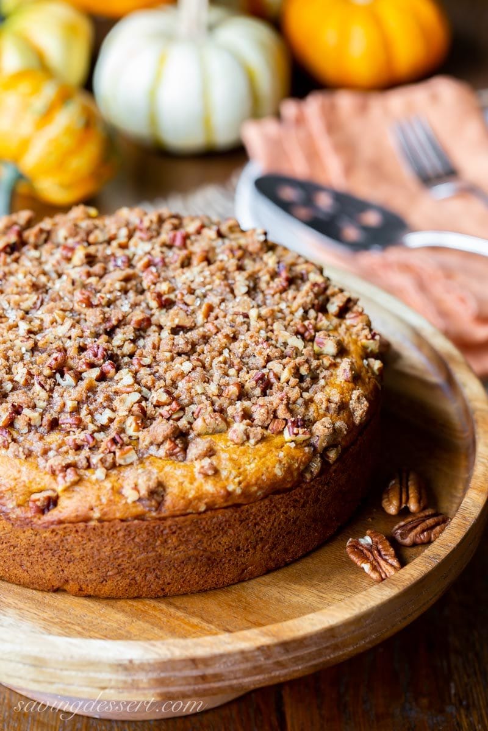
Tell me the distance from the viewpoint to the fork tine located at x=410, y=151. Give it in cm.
83.5 centimetres
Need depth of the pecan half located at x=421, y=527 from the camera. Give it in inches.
22.3 inches
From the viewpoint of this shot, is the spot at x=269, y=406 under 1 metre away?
yes
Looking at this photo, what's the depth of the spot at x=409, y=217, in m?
0.803 metres
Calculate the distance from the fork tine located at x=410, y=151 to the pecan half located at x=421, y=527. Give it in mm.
340 millimetres
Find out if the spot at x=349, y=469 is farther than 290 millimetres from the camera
yes
